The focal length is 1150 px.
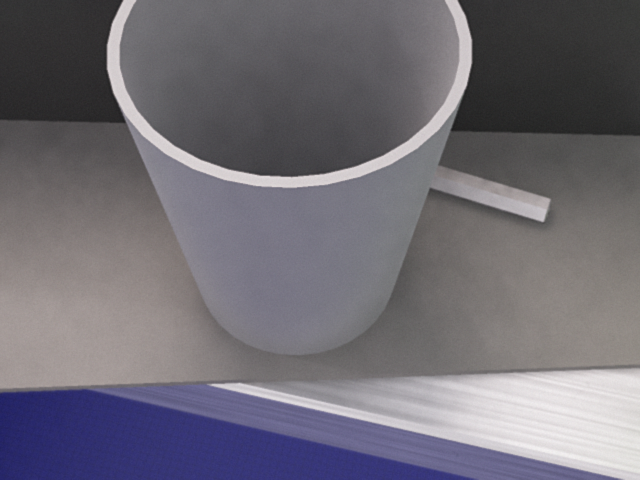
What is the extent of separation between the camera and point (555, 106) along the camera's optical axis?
0.39 meters

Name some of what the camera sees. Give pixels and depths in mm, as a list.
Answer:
- cup [291,122]: 363 mm

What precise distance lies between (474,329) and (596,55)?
3.86 inches

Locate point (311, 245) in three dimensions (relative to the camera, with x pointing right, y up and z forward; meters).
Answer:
(-0.002, -0.001, 0.289)

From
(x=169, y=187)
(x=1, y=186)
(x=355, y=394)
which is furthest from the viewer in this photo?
(x=1, y=186)

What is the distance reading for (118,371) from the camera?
352mm

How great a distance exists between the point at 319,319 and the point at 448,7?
0.317 ft

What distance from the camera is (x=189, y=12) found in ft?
1.04

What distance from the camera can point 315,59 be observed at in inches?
13.54

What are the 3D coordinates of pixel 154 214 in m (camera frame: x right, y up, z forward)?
(-0.056, 0.009, 0.385)

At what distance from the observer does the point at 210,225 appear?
0.947 ft

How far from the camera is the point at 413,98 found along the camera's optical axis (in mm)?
327

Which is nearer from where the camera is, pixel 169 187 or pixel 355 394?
pixel 169 187

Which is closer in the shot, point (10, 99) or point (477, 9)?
point (477, 9)

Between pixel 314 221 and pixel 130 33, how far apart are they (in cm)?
7.0

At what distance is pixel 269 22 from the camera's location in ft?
1.09

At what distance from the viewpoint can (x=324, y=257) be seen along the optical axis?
0.30 meters

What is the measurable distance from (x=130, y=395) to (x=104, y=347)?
2.6 centimetres
